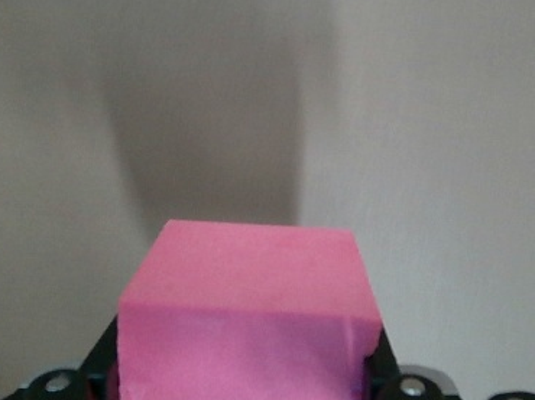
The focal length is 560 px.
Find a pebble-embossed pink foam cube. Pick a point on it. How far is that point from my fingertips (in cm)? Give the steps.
Where the fingertips would meet: pixel (249, 352), depth ≈ 16.4 cm
Pebble-embossed pink foam cube: pixel (249, 322), depth ≈ 12.5 cm
Ahead = object depth - fingertip depth = 12.5 - 16.4 = -3.9 cm
Right of the fingertips ≈ 0.2 cm
Down from the fingertips ≈ -2.2 cm
Total distance = √(ahead² + right² + down²) = √((-3.9)² + 0.2² + (-2.2)²) = 4.5 cm
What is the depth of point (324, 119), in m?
0.233
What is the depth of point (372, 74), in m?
0.230
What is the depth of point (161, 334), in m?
0.125
